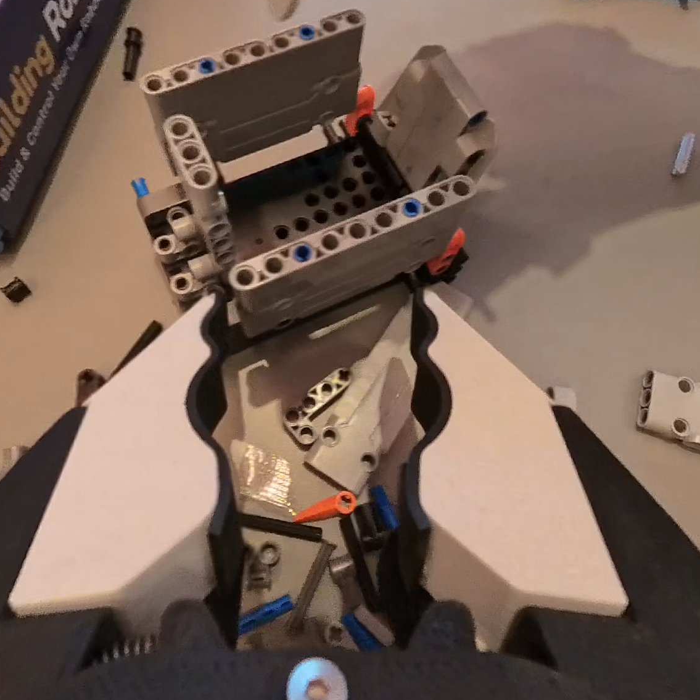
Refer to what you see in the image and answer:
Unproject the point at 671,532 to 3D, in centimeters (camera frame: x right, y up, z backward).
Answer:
(4.4, -2.5, -7.2)

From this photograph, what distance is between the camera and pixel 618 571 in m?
0.066

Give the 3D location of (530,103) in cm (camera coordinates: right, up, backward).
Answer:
(8.5, 11.8, -24.1)

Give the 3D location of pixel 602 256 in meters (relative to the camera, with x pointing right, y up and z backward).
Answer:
(0.108, 0.041, -0.220)

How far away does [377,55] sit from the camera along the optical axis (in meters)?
0.241

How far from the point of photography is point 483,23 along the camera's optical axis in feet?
0.831

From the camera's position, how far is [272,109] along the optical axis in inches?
6.48

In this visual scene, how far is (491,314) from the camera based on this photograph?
207 millimetres

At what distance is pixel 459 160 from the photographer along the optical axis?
15.7 cm

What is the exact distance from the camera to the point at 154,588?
63 millimetres

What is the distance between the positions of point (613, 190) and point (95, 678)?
10.01 inches

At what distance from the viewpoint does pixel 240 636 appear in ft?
0.535

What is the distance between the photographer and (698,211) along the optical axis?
0.231 meters
